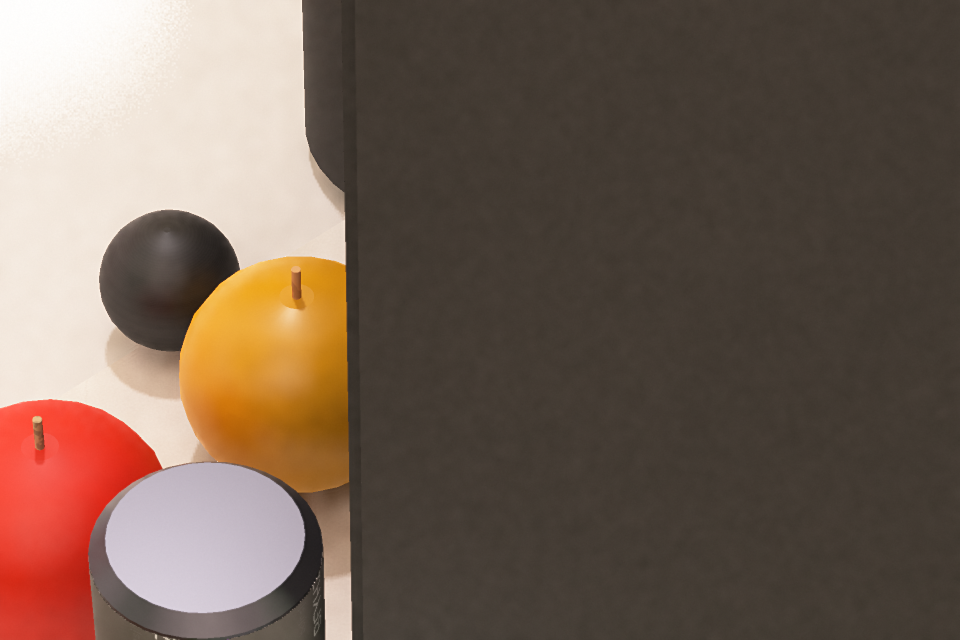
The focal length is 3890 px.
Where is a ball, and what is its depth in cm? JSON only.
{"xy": [163, 275], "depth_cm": 107.5}
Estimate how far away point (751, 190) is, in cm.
74.4
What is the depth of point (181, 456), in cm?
107.5
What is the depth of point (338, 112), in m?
1.120
